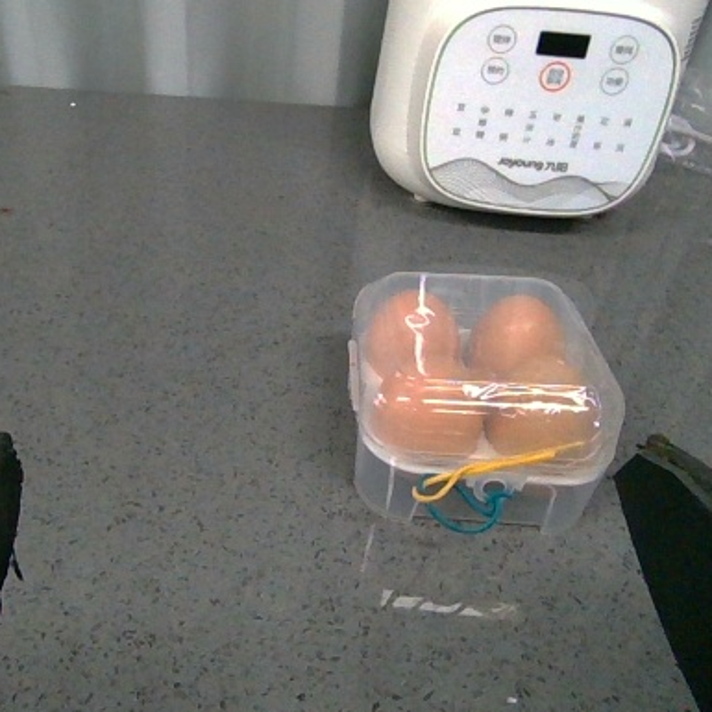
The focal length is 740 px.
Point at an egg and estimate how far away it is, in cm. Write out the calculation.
Location: (520, 331)
Opposite edges: (468, 349), (557, 319)
Apparent size = sqrt((557 - 468)**2 + (349 - 319)**2) = 94 px
True size ~ 4.0 cm
Depth = focal length * true size / apparent size = 740 * 4.0 / 94 = 31.5 cm
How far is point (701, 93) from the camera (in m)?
0.66
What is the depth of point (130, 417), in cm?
34.2
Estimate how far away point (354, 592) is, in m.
0.27
